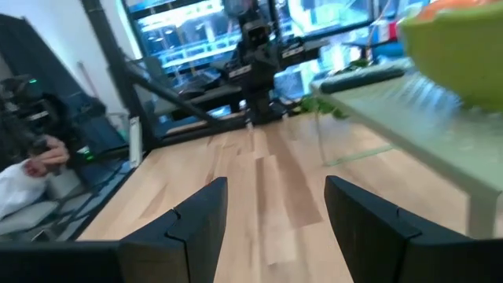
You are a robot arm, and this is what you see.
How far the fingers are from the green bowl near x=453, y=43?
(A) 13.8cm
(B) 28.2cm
(A)
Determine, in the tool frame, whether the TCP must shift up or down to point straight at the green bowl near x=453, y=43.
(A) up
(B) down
(A)
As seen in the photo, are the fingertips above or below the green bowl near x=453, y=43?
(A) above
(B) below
(B)
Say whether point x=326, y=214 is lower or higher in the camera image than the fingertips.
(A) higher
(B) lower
(B)
